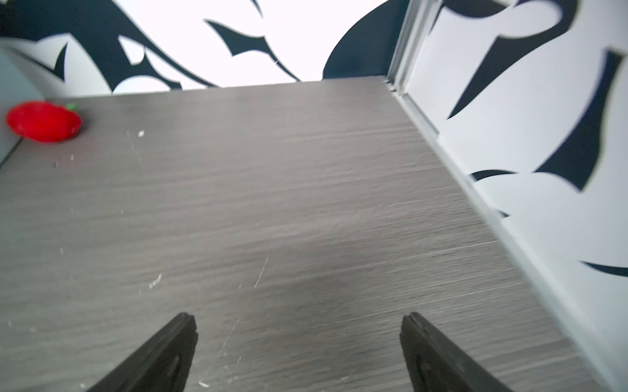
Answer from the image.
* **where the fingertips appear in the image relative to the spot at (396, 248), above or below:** below
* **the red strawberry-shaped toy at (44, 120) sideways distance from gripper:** left: 333 millimeters
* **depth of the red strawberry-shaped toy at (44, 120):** 279 millimeters
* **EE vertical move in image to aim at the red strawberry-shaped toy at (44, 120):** up
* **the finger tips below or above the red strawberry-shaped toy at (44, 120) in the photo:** below
